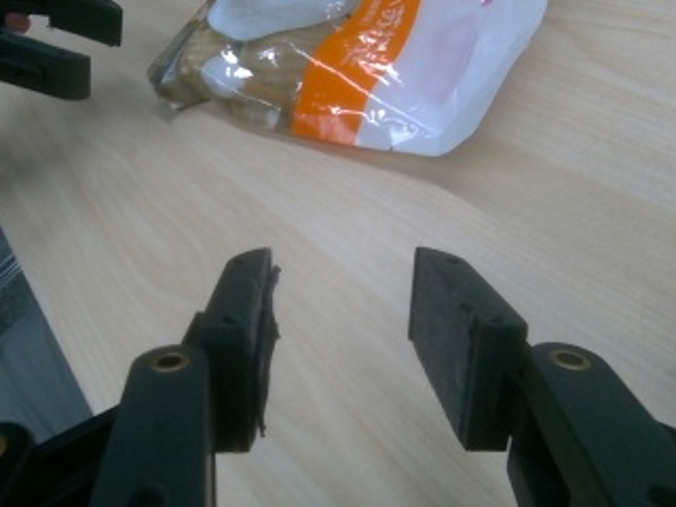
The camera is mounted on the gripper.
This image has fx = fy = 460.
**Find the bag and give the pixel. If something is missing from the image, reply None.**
360,64

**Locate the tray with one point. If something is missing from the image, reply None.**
None

